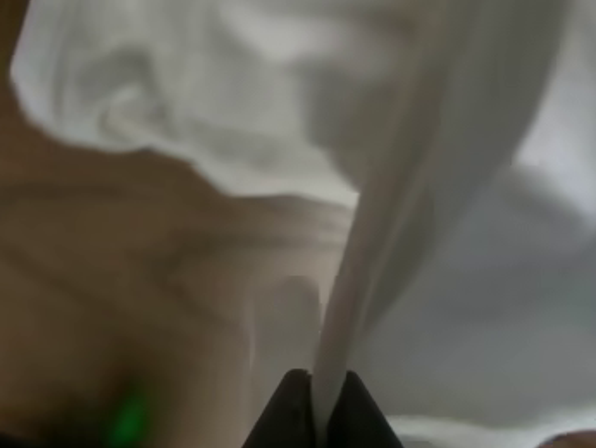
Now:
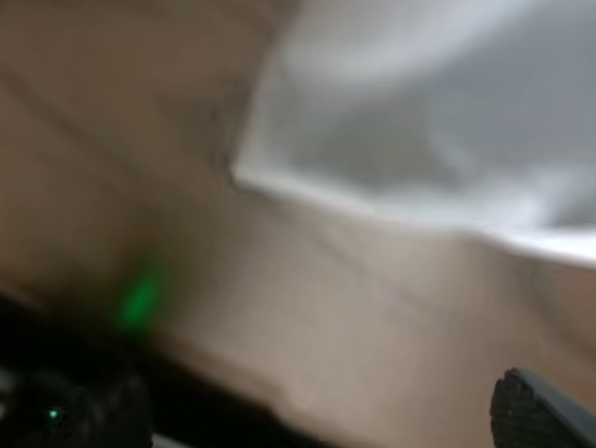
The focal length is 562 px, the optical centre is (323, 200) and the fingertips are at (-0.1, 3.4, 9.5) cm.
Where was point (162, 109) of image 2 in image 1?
[134, 261]
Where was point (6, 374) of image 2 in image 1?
out of view
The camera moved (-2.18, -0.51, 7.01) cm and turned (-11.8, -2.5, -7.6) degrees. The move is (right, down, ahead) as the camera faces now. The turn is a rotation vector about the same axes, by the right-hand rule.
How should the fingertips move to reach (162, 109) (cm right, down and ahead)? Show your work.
Match in image 1: (134, 261)
Lens distortion: small, but the parallax is too slight for a reliable depth
Depth ≈ 17.8 cm
Right of the camera = (x - centre x) × depth / focal length = (162 - 323) × 17.8 / 562 = -5.1 cm
Down from the camera = (y - centre y) × depth / focal length = (109 - 200) × 17.8 / 562 = -2.9 cm
Offset = (right, down, depth) - fingertips = (-5.1, -2.9, 17.8) - (-0.1, 3.4, 9.5) = (-5.0, -6.3, 8.3) cm
Between the fingers? no
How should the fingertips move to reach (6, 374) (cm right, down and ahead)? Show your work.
Match in image 1: out of view, so can't triangulate
Depth ≈ 28.5 cm
Right of the camera ≈ -16.3 cm
Down from the camera ≈ 8.9 cm
Offset = (right, down, depth) - fingertips = (-16.3, 8.9, 28.5) - (-0.1, 3.4, 9.5) = (-16.2, 5.5, 19.0) cm
Between the fingers? no
